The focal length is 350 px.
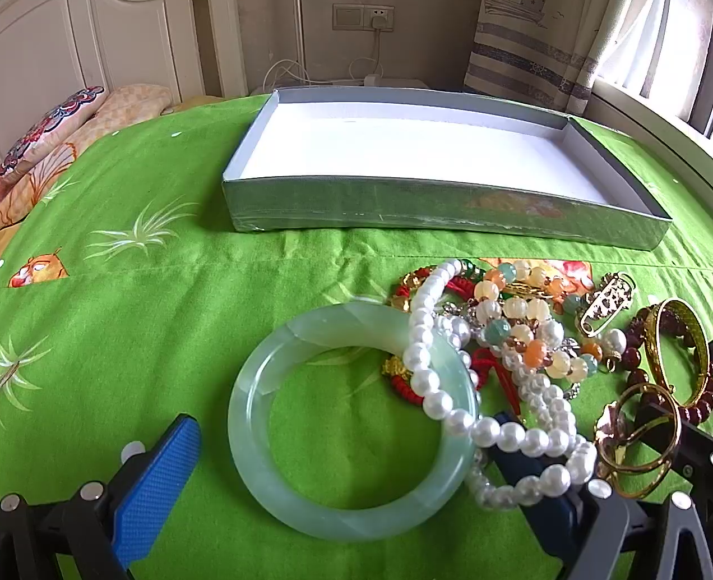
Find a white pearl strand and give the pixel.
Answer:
(425, 383)

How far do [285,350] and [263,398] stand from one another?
0.057 ft

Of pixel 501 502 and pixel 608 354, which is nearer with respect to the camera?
pixel 501 502

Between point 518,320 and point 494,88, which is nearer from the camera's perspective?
point 518,320

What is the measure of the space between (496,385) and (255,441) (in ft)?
0.290

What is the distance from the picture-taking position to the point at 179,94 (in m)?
0.819

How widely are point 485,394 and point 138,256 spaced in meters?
0.188

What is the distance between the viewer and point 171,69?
754 millimetres

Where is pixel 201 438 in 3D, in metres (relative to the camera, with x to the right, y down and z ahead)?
(-0.055, 0.052, 0.105)

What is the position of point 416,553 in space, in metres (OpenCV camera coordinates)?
(0.019, 0.080, 0.083)

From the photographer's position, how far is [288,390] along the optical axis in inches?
4.72

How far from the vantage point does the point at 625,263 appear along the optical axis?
175 millimetres

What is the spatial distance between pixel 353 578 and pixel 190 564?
0.177 feet

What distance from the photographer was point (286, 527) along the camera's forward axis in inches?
3.46

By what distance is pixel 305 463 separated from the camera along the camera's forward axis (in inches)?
4.05

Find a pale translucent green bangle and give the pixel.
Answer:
(346,512)

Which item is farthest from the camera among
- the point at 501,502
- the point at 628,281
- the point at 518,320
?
the point at 628,281

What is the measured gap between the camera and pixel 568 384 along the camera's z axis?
116mm

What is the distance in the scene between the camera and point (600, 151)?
0.783 feet
